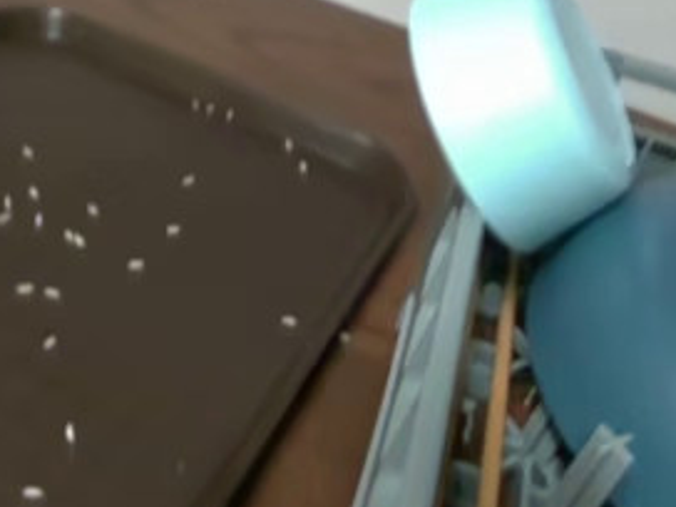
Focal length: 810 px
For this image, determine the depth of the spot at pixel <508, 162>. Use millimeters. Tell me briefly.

The estimated depth of the spot at pixel <508, 162> from the camera is 288 mm.

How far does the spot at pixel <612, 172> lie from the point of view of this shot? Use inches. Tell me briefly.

Measured from the camera, the spot at pixel <612, 172> is 11.7 in away.

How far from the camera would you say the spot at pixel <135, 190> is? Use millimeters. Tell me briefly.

Looking through the camera, the spot at pixel <135, 190> is about 418 mm away.

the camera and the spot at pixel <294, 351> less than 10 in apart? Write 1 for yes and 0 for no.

0

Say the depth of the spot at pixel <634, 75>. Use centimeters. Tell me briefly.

From where the picture was taken, the spot at pixel <634, 75> is about 43.8 cm away.

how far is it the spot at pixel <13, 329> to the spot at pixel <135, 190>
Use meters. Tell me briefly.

Between the spot at pixel <13, 329> and the spot at pixel <135, 190>, the distance is 0.108 m.

